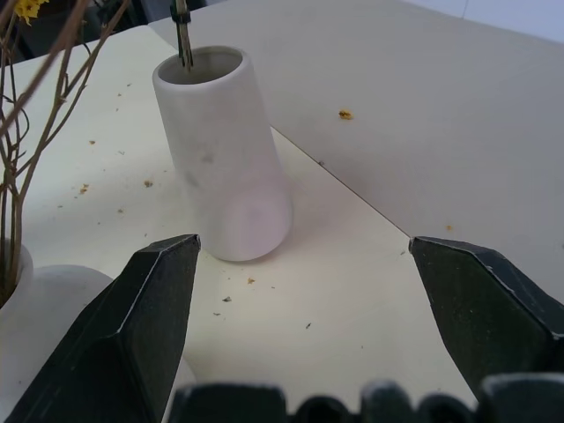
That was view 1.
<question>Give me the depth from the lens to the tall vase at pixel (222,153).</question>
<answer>The distance from the camera to the tall vase at pixel (222,153) is 205 millimeters.</answer>
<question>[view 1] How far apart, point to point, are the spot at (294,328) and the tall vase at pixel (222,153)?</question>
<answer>The straight-line distance between the spot at (294,328) and the tall vase at pixel (222,153) is 123 millimeters.</answer>
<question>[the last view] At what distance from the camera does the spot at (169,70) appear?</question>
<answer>Measured from the camera, the spot at (169,70) is 206 millimeters away.</answer>
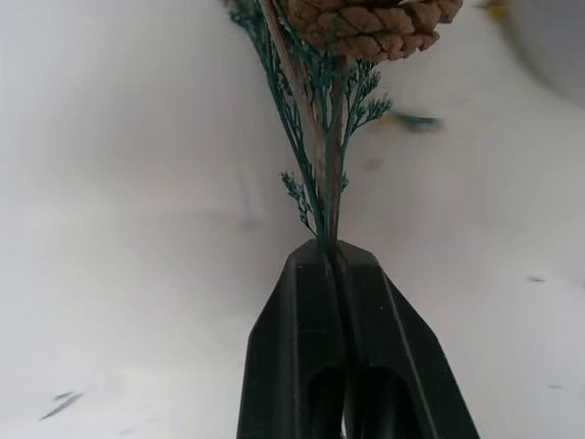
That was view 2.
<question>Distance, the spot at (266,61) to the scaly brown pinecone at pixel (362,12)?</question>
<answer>The estimated distance from the scaly brown pinecone at pixel (362,12) to the spot at (266,61) is 26 millimeters.</answer>
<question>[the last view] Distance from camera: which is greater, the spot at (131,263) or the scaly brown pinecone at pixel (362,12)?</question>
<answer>Seen from the camera, of the spot at (131,263) and the scaly brown pinecone at pixel (362,12) the further one is the spot at (131,263).</answer>
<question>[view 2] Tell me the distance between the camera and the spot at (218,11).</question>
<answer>From where the picture was taken, the spot at (218,11) is about 104 millimeters away.</answer>
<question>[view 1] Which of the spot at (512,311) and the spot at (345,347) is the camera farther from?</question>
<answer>Between the spot at (512,311) and the spot at (345,347), the one lying at greater depth is the spot at (345,347).</answer>
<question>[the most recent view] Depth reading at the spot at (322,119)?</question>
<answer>The distance between the camera and the spot at (322,119) comes out to 94 millimeters.</answer>
